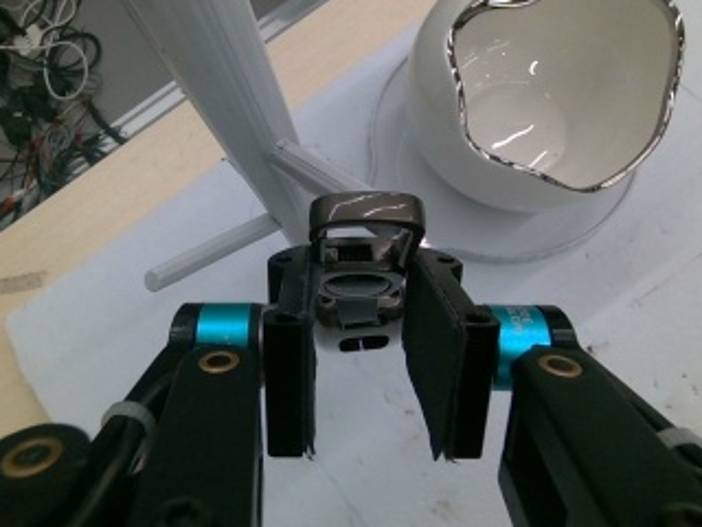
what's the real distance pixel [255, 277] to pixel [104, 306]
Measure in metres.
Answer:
approx. 0.106m
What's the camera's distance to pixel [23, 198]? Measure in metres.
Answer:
approx. 1.029m
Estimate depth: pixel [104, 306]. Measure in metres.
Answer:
approx. 0.310m
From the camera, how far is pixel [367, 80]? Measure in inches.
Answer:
approx. 13.4in
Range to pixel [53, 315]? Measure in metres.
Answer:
approx. 0.310m
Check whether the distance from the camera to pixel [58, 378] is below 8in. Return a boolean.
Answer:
false
